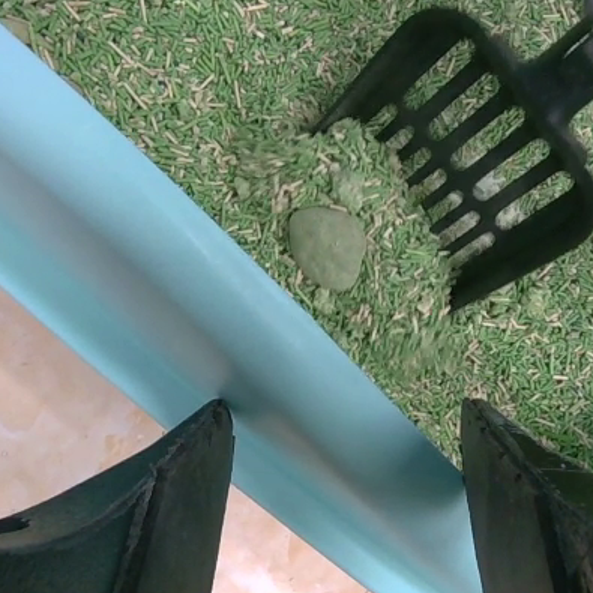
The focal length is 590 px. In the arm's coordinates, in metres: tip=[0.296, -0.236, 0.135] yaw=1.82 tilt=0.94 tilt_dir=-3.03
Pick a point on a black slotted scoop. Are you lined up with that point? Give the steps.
Black slotted scoop: at (551, 84)
Spot straight below the gripper: (347, 415)
Offset right in the picture ~ 0.072 m
Offset up in the picture ~ 0.105 m
Picture right, in the arm's axes = (cos(yaw), sin(yaw)) = (cos(1.82), sin(1.82)) = (-0.247, 0.969)
Picture up, in the arm's axes = (-sin(yaw), cos(yaw)) = (-0.969, -0.247)
Move = offset right * picture right + offset up * picture up = 0.072 * (-0.247, 0.969) + 0.105 * (-0.969, -0.247) = (-0.120, 0.044) m
New position = tip + move = (0.296, -0.236) + (-0.120, 0.044) = (0.176, -0.192) m
Distance to move = sqrt((-0.120)**2 + 0.044**2) = 0.128 m
Lined up (within 0.02 m)? 0.128 >= 0.02, so no
